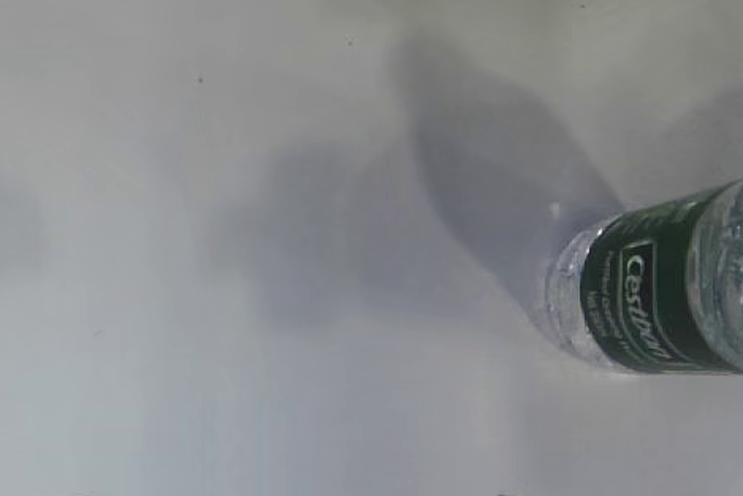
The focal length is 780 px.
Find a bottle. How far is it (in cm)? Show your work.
Pixel: (669, 286)
Edge pixels: (662, 205), (662, 371)
Apparent size = 371 − 205 = 166 px
Actual size ≈ 5.4 cm
Distance from the camera = focal length × actual size ÷ apparent size = 780 × 5.4 ÷ 166 = 25.4 cm
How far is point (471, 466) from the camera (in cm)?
29.7
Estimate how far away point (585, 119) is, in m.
0.309
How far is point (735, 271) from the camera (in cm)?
21.2
